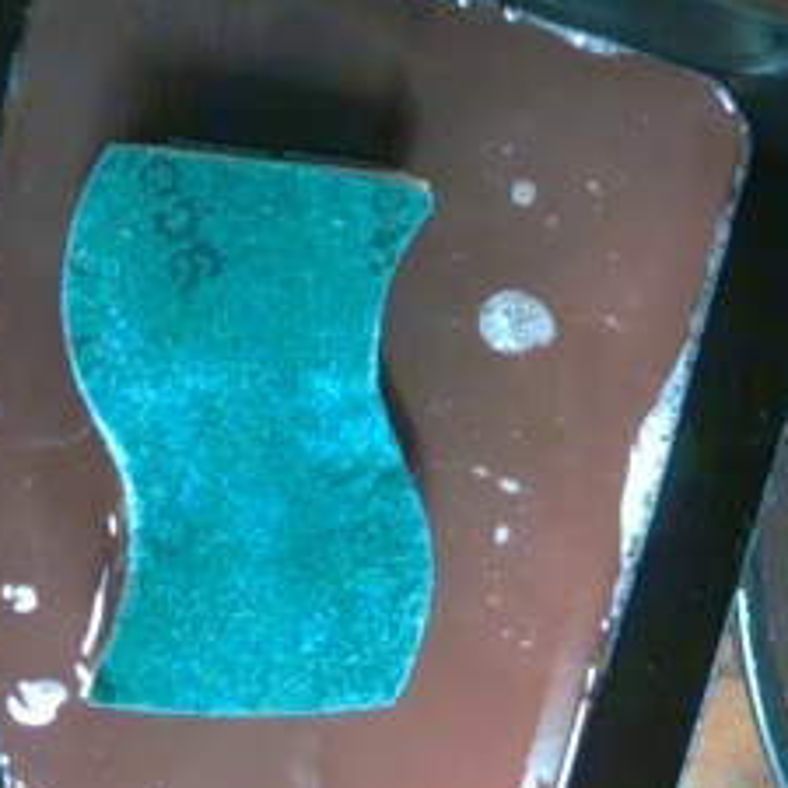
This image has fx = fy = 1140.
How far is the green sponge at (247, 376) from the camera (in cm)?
23.4
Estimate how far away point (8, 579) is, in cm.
24.9
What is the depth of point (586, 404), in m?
0.282
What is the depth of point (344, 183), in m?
0.229
